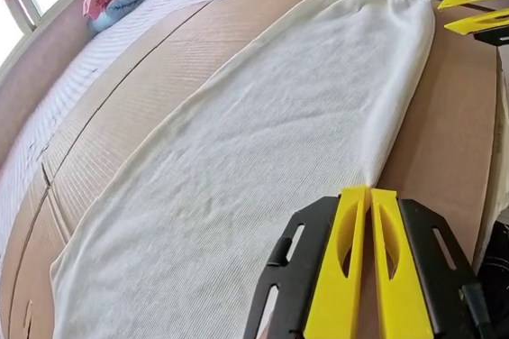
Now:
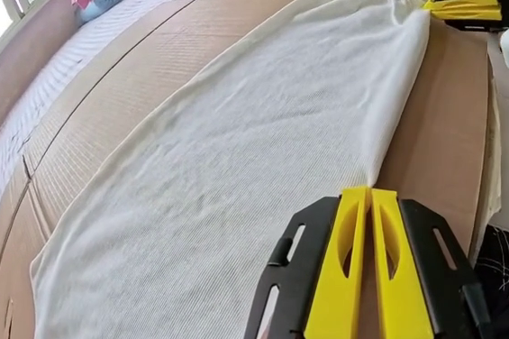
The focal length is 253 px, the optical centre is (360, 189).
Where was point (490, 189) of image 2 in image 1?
[498, 186]
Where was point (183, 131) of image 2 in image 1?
[193, 136]
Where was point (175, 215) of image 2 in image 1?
[186, 218]
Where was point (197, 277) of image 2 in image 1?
[206, 276]
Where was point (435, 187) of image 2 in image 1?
[439, 185]
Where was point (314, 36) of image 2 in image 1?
[319, 38]
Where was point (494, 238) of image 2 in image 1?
[503, 236]
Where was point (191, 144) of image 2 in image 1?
[201, 149]
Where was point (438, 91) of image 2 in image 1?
[443, 87]
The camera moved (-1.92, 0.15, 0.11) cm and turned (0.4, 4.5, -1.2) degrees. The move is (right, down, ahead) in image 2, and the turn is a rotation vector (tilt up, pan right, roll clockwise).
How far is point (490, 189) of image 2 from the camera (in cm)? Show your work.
Match in image 1: (498, 186)
Lens distortion: too large to triangulate
Estimated depth ~ 29.2 cm
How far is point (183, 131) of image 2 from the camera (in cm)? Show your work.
Match in image 1: (193, 136)
Lens distortion: too large to triangulate
Estimated depth ~ 31.8 cm
